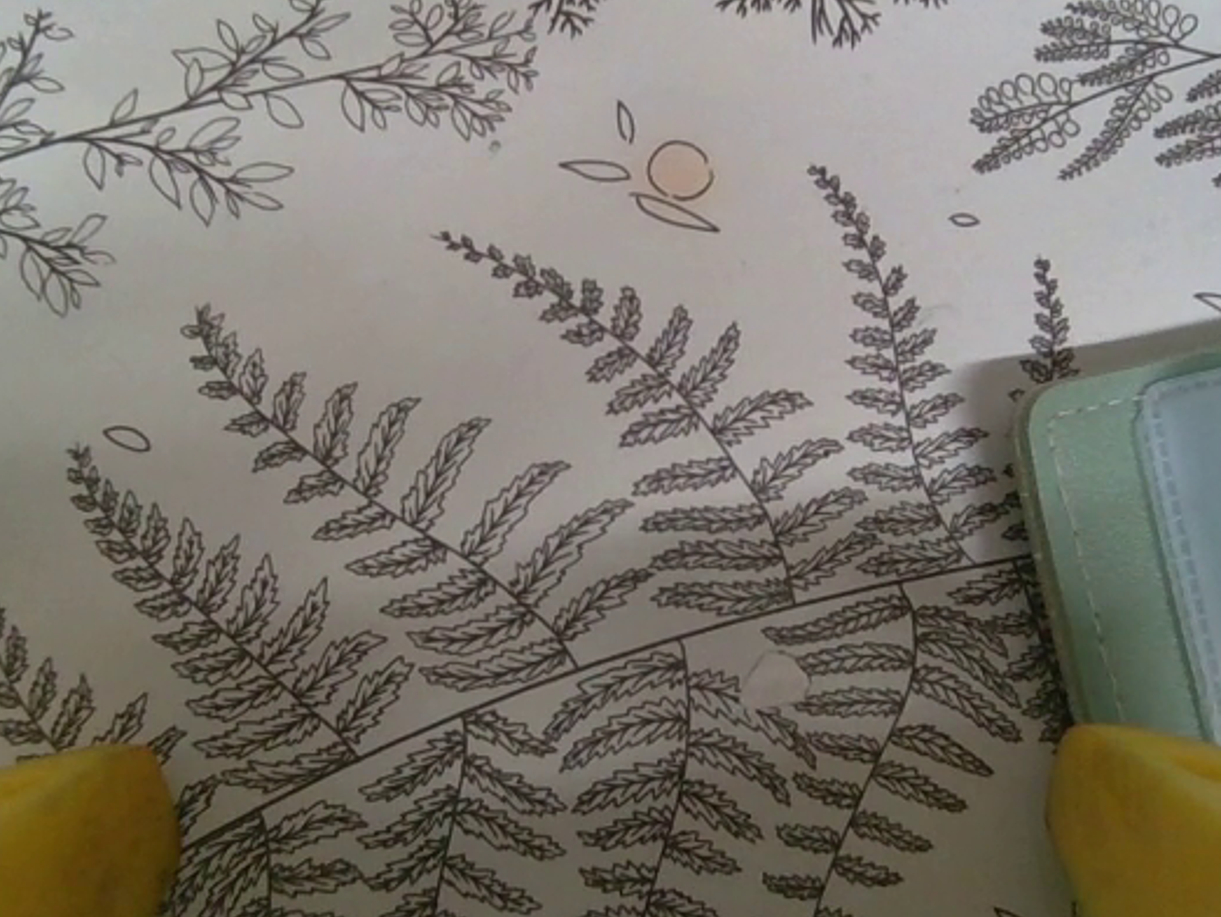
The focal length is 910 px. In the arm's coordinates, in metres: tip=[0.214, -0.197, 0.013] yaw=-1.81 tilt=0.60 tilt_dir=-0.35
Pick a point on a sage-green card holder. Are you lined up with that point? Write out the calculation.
Sage-green card holder: pixel (1177, 473)
Spot straight below the gripper: (605, 766)
Error right in the picture ≈ 0.066 m
Error up in the picture ≈ 0.030 m
Picture right, in the arm's axes = (cos(yaw), sin(yaw)) = (cos(-1.81), sin(-1.81)) = (-0.237, -0.972)
Picture up, in the arm's axes = (-sin(yaw), cos(yaw)) = (0.972, -0.237)
Move = error right × picture right + error up × picture up = 0.066 × (-0.237, -0.972) + 0.030 × (0.972, -0.237) = (0.014, -0.071) m
Target = tip + move = (0.214, -0.197) + (0.014, -0.071) = (0.228, -0.268) m
Length of the move = √(0.014² + (-0.071)²) = 0.072 m
Lined up (within 0.02 m)? 0.072 ≥ 0.02, so no
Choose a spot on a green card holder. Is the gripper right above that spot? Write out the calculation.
Green card holder: pixel (1084, 473)
Spot straight below the gripper: (605, 766)
Error right in the picture ≈ 0.054 m
Error up in the picture ≈ 0.031 m
Picture right, in the arm's axes = (cos(yaw), sin(yaw)) = (cos(-1.81), sin(-1.81)) = (-0.237, -0.972)
Picture up, in the arm's axes = (-sin(yaw), cos(yaw)) = (0.972, -0.237)
Move = error right × picture right + error up × picture up = 0.054 × (-0.237, -0.972) + 0.031 × (0.972, -0.237) = (0.017, -0.060) m
Target = tip + move = (0.214, -0.197) + (0.017, -0.060) = (0.231, -0.257) m
Length of the move = √(0.017² + (-0.060)²) = 0.062 m
Lined up (within 0.02 m)? 0.062 ≥ 0.02, so no
